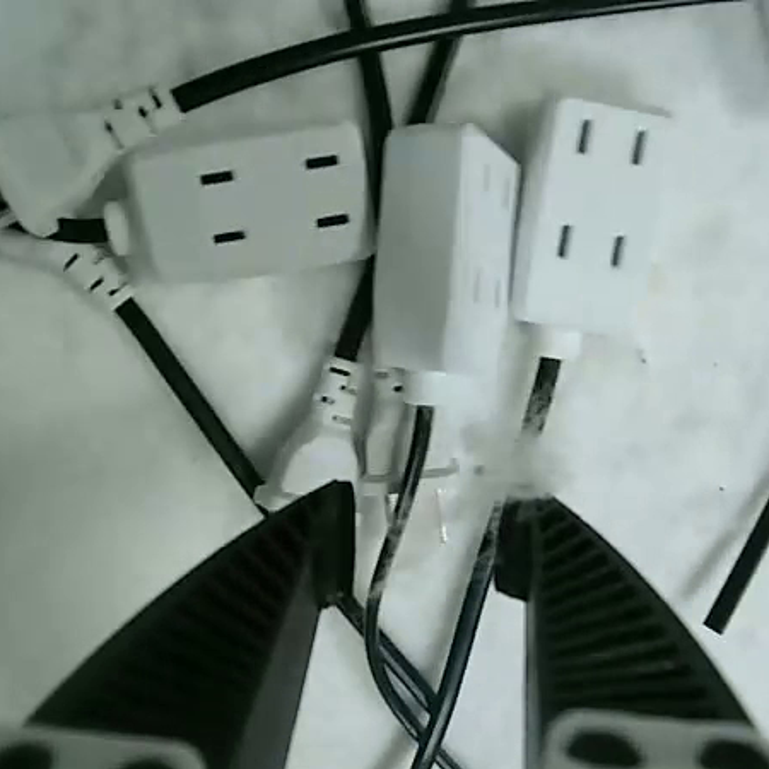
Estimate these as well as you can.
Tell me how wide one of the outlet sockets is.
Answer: ~2.8 cm
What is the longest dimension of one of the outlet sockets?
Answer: ~4.9 cm
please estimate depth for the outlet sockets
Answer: ~16.1 cm
